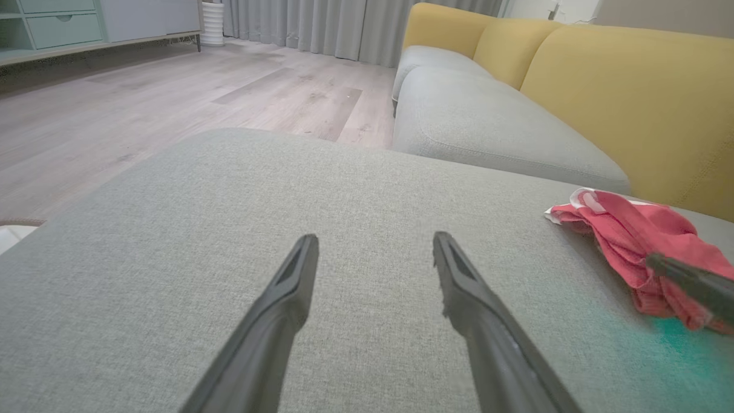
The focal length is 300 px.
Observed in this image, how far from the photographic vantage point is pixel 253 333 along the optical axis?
0.065 m

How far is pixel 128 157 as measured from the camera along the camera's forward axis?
1058 millimetres

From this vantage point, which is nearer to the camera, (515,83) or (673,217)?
(673,217)

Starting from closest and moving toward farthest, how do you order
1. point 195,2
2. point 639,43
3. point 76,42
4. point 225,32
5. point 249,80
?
point 639,43 < point 76,42 < point 249,80 < point 195,2 < point 225,32

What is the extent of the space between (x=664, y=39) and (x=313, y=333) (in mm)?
1182

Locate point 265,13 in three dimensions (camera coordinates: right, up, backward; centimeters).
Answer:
(-115.3, 219.8, -339.5)

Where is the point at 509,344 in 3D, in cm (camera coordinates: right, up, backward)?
(3.1, -3.0, -6.2)

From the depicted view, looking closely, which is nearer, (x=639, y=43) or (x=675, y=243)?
(x=675, y=243)

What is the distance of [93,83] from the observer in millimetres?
1590

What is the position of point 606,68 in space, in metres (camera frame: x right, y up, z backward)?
(0.784, 0.455, -0.934)

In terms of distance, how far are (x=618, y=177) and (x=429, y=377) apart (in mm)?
788

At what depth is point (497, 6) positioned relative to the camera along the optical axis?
3146 millimetres

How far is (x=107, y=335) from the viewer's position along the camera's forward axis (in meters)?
0.183

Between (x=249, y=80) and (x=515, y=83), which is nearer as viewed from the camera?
(x=515, y=83)

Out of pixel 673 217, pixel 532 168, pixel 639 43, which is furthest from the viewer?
pixel 639 43

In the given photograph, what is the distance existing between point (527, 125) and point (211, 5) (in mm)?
3113

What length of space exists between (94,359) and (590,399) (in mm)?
319

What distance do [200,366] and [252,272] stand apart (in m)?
0.074

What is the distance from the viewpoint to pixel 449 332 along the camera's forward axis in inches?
8.28

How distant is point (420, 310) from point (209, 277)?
0.162m

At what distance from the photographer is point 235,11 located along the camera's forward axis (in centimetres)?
341.0

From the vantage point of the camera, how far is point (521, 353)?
5.9cm

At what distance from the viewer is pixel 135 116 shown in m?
1.335
